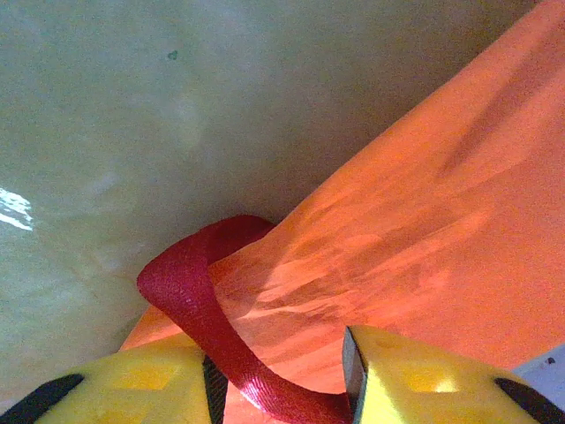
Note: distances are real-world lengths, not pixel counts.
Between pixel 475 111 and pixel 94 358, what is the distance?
0.125 meters

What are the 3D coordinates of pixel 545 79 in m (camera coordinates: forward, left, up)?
(0.089, -0.068, 0.034)

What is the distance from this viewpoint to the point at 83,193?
6.8 centimetres

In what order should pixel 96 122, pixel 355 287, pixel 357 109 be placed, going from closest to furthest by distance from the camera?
pixel 96 122 → pixel 357 109 → pixel 355 287

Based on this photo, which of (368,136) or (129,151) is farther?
(368,136)

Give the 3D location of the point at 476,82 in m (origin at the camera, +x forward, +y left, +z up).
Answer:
(0.087, -0.049, 0.033)

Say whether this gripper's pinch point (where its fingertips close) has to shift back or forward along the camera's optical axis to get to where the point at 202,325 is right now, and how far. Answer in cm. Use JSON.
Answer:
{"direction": "back", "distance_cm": 2.5}

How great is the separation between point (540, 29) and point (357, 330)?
8.8 centimetres

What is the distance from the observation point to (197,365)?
7.0 centimetres

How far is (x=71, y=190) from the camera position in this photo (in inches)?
2.63

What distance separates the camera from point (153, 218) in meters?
0.079

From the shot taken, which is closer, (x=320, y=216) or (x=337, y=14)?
(x=337, y=14)

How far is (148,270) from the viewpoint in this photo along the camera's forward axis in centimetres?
8.2

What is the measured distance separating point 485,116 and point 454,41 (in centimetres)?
2.1

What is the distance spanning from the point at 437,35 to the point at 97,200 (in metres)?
0.084

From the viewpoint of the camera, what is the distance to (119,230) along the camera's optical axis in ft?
0.252

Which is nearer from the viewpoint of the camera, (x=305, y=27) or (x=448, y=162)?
(x=305, y=27)

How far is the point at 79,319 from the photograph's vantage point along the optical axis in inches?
3.46

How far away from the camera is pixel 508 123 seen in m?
0.093

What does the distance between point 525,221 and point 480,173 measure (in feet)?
0.115

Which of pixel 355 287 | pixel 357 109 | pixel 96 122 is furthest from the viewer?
pixel 355 287

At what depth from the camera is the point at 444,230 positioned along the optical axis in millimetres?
110

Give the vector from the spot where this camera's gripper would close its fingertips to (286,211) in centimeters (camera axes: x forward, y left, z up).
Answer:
(0.0, 0.0, 3.0)

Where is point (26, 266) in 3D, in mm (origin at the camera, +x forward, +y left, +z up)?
(73, 54, -12)

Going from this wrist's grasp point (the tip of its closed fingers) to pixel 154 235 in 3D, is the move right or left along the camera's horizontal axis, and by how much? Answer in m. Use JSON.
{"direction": "left", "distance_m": 0.031}

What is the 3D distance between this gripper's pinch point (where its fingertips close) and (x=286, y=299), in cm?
0.6

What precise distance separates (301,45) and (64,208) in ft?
0.187
